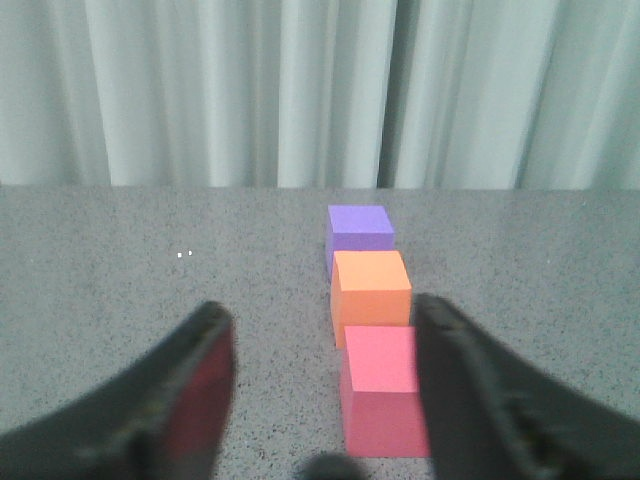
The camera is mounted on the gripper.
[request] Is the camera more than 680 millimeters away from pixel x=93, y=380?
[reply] No
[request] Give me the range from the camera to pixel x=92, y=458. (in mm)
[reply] 61 millimeters
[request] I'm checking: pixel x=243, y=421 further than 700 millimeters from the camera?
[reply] No
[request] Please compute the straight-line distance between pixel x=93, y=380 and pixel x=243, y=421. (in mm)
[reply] 123 millimeters
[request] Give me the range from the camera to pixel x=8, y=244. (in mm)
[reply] 541 millimeters
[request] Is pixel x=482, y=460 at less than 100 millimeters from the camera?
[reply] Yes
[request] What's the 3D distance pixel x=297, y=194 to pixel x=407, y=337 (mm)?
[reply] 372 millimeters
